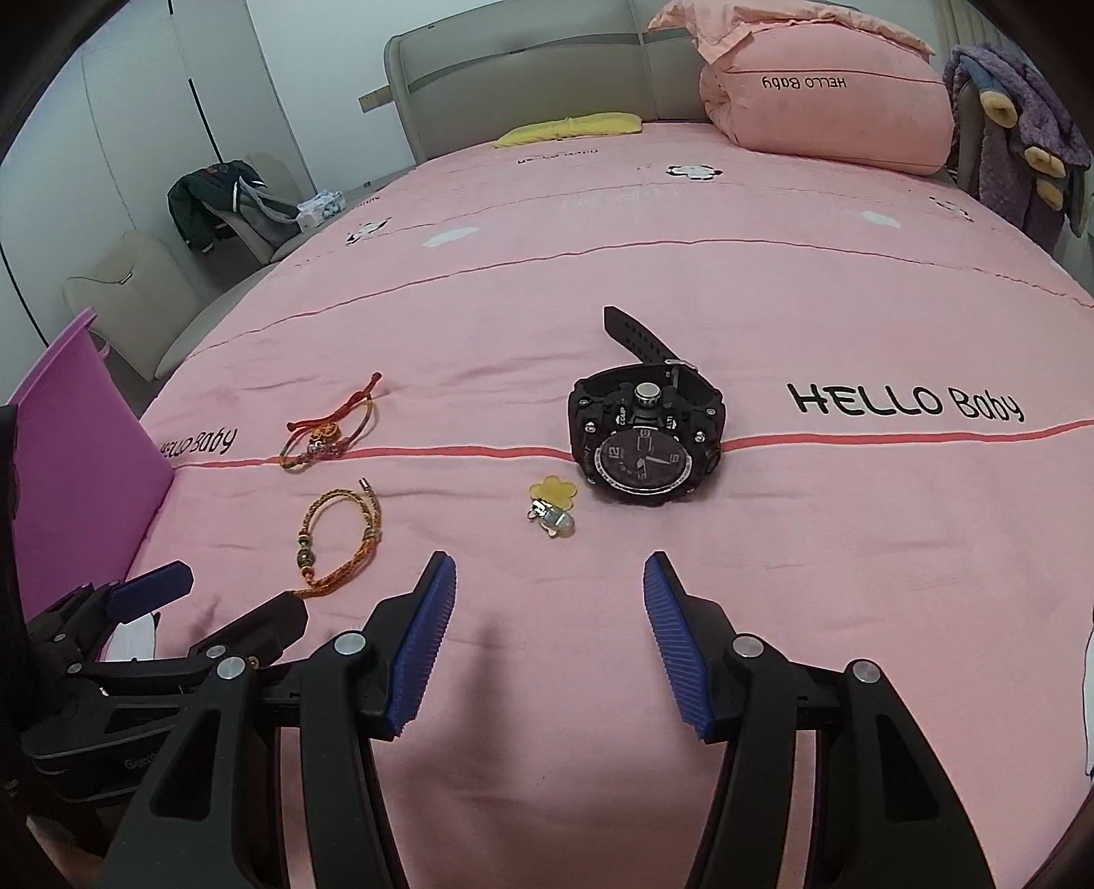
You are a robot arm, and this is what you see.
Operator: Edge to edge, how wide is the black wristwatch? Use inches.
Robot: 2.6
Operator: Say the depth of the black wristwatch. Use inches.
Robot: 5.9
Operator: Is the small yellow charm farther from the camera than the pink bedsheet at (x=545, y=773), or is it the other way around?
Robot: small yellow charm
